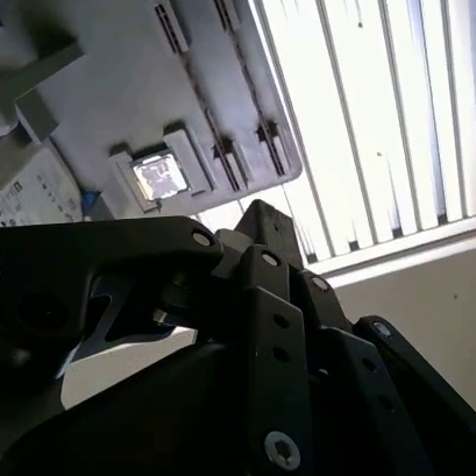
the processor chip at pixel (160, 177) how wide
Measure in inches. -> Roughly 1.4 in.
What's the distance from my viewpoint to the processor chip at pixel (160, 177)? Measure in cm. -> Approximately 35.4 cm.
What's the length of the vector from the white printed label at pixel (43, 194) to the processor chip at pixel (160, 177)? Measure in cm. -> Straight line: 8.5 cm.
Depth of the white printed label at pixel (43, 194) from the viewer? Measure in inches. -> 12.4 in or so.
